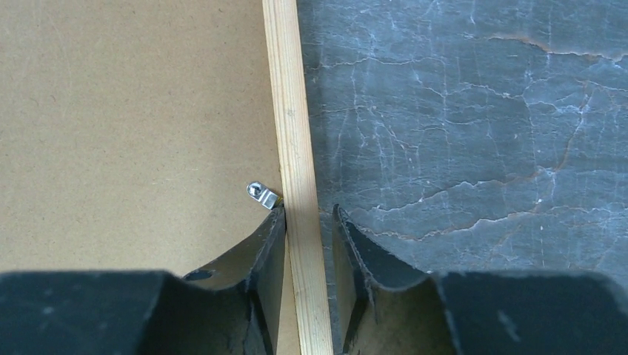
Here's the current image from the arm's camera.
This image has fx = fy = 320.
Input: How far away from the viewer does point (478, 84) sit? No need to be exact. Tell me briefly.
Output: Relative to the camera, point (478, 84) sits at a depth of 16cm.
Input: Looking at this photo, what's the depth of point (24, 177)? No need to be exact. Tell me briefly.
Output: Relative to the camera, point (24, 177) sits at a depth of 16cm.
Input: What's the camera's distance to point (541, 115)? No need to be exact. Tell me briefly.
Output: In this image, the depth of point (541, 115) is roughly 16cm.
Input: Find the distance between point (541, 115) and point (259, 197). No need to be exact. Tell me briefly.
Output: The distance separating point (541, 115) and point (259, 197) is roughly 15cm.
Input: Say whether point (505, 103) is located less than 37cm from the camera that shot this.
Output: Yes
